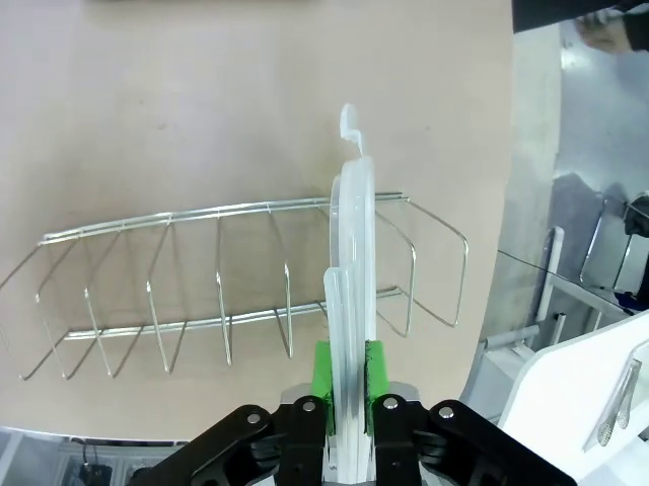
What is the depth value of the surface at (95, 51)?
8.0 in
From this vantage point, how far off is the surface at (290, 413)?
4.1 in
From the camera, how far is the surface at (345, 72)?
10.1 in
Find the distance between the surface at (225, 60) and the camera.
9.2 in
